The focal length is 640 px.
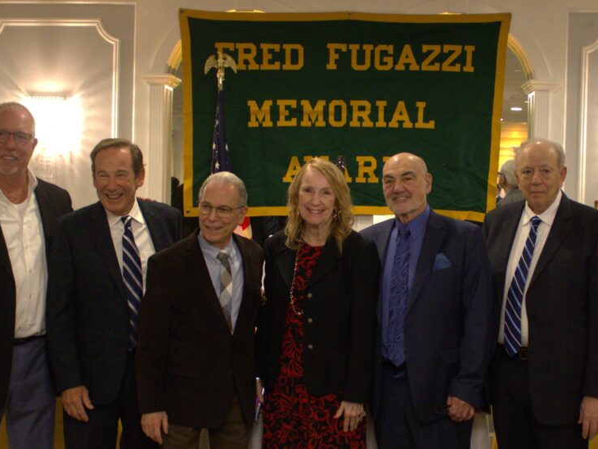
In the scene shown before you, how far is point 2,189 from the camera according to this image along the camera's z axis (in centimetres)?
251

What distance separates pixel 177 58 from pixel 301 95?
1.44 m

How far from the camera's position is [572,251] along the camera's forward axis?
2.32 m

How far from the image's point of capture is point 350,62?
4.77 m

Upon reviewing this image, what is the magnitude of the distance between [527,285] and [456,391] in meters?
0.49

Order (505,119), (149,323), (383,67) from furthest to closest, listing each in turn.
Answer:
1. (505,119)
2. (383,67)
3. (149,323)

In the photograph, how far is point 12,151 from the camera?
2.47m

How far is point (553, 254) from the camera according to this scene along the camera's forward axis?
233cm

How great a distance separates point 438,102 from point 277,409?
307 cm

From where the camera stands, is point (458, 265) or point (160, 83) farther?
point (160, 83)

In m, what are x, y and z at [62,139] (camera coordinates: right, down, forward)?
(-2.02, -0.72, 5.54)

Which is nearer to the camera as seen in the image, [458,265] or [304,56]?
[458,265]

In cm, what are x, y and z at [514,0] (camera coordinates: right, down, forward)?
(185, -192, 541)

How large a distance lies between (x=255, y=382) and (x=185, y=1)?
414 cm

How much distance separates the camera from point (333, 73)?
4771 mm

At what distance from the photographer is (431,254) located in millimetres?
2345

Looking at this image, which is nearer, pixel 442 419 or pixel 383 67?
pixel 442 419

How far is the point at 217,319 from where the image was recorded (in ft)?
7.25

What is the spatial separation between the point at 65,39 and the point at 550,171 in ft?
14.8

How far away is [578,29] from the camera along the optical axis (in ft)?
17.6

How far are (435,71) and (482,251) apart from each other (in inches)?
106

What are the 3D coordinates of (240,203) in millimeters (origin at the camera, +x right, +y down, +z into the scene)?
(-207, -74, 2266)

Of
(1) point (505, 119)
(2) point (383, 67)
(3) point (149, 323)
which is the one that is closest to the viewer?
(3) point (149, 323)
